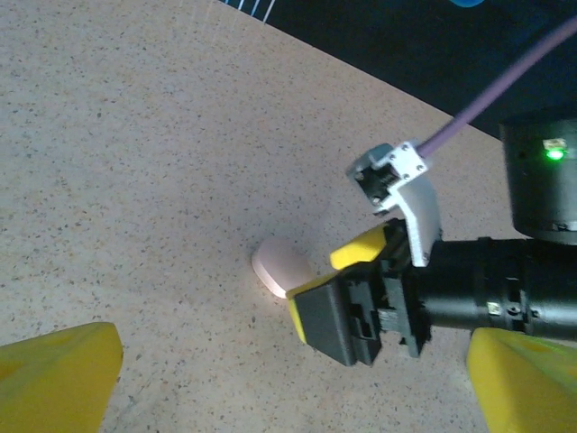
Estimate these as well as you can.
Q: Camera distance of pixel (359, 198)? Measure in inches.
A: 16.8 in
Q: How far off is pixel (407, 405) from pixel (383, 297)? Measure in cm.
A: 18.9 cm
